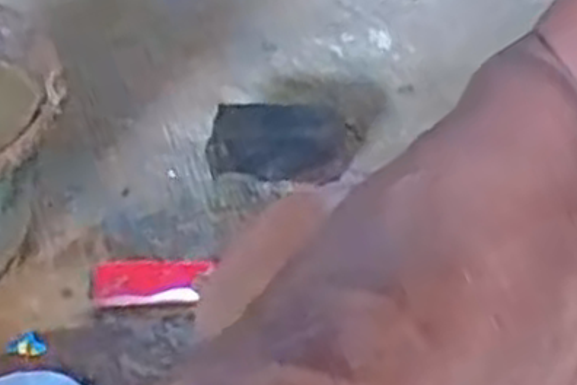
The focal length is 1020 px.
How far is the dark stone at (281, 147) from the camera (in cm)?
96.6
